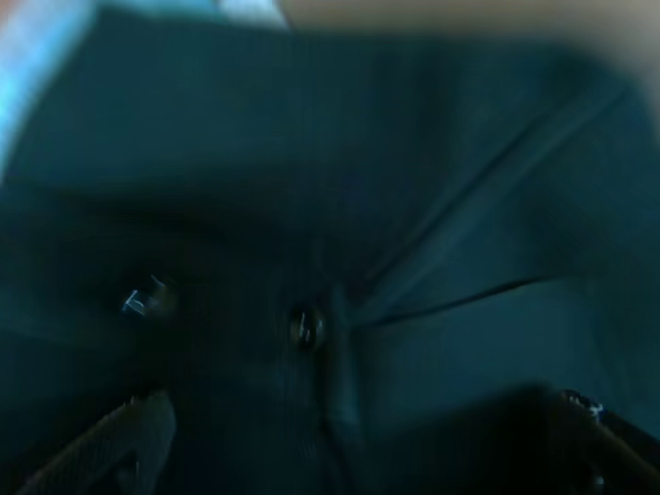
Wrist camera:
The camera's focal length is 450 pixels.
Operator: Does the point at 602,440 fall at a range of less than 4.1 cm from the camera?
A) Yes
B) No
Robot: B
Operator: What is the distance between the camera and the point at 608,466?
A) 7 cm
B) 13 cm
Robot: A
Operator: Quick one: depth of the point at 154,465?
A) 6 cm
B) 9 cm
Robot: B
Operator: What distance is the point at 87,447 from the camera at?
A) 7 cm
B) 17 cm
C) 5 cm
D) 11 cm
Robot: A
